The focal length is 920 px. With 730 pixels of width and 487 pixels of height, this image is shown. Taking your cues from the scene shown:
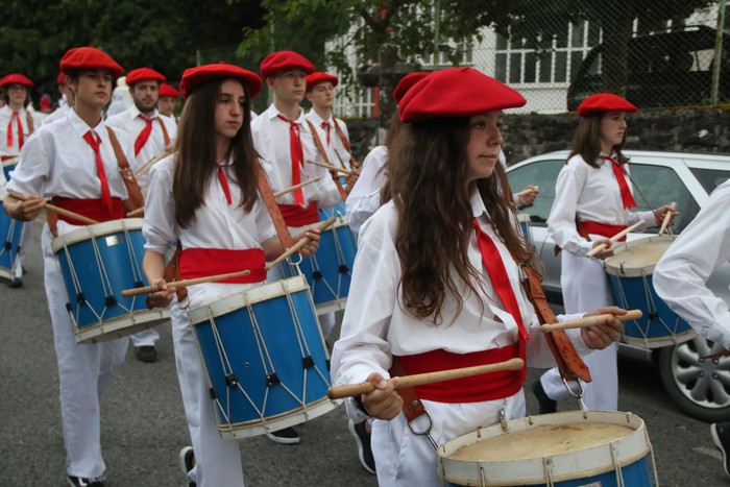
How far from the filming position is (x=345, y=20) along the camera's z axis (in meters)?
12.9

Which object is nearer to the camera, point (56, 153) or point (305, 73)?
point (56, 153)

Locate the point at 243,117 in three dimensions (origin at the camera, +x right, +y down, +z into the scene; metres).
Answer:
(-0.54, -0.57, 4.14)

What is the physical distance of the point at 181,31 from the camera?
79.6ft

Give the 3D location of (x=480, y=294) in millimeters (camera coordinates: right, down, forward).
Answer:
(320, 142, 2562)

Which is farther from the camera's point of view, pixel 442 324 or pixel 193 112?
pixel 193 112

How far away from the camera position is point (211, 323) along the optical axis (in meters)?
3.52

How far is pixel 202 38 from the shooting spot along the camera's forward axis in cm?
2403

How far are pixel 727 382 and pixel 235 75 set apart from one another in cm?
348

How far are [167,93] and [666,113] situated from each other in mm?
6166

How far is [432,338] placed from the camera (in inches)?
98.9

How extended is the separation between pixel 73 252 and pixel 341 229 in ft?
6.83

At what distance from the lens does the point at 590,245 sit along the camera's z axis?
203 inches

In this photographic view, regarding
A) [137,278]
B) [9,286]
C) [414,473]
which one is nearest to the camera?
[414,473]

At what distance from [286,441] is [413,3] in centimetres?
860

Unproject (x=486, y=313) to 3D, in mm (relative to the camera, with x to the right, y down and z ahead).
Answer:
(339, 195, 2578)

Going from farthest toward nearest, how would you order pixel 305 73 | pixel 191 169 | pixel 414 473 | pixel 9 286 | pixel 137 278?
1. pixel 9 286
2. pixel 305 73
3. pixel 137 278
4. pixel 191 169
5. pixel 414 473

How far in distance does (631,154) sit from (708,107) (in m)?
3.57

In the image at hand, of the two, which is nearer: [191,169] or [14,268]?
[191,169]

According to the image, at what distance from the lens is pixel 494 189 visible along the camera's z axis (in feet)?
9.14

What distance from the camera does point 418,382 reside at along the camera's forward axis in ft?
7.35

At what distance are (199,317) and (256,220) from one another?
77 cm

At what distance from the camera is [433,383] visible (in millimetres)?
2486
